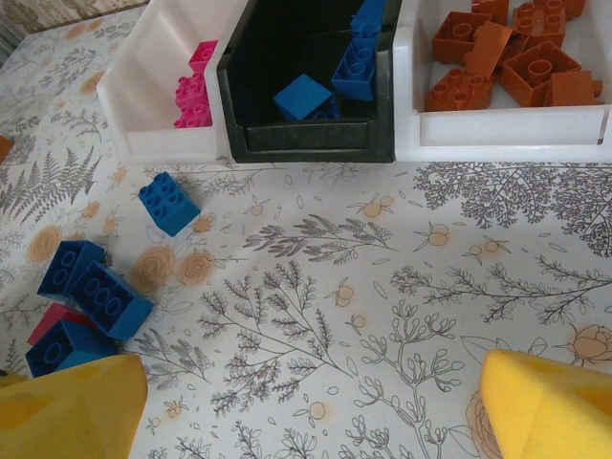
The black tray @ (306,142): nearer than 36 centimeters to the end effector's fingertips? Yes.
